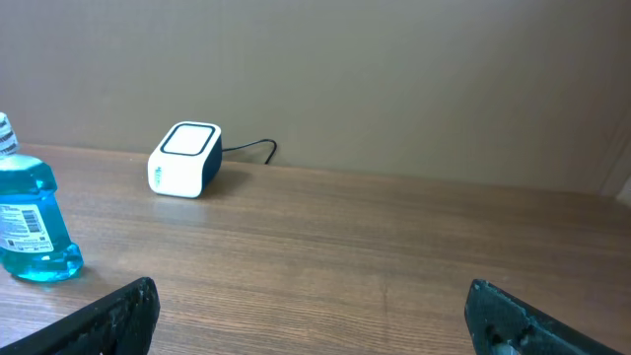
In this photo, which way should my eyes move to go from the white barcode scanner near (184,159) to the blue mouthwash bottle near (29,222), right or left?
left
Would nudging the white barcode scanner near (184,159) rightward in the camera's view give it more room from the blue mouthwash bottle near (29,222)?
yes
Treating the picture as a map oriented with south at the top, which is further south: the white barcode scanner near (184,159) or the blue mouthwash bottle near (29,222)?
the white barcode scanner
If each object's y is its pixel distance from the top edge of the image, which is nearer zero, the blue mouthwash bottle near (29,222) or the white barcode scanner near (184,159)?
the white barcode scanner
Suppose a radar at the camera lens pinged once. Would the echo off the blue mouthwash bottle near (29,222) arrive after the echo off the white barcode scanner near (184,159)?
no
